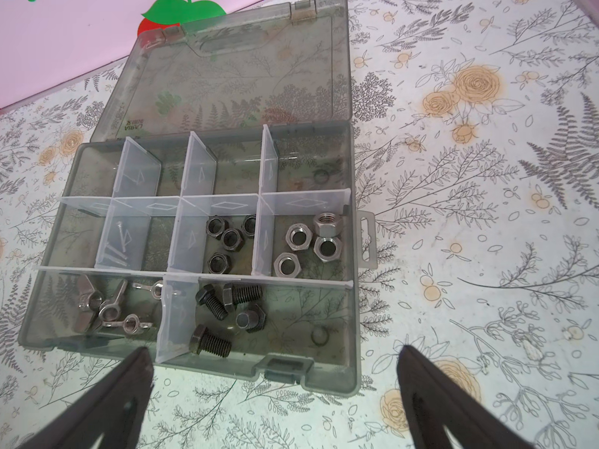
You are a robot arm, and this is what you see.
The gap from the gripper tips to the lid is around three hundred thirty-two millimetres.
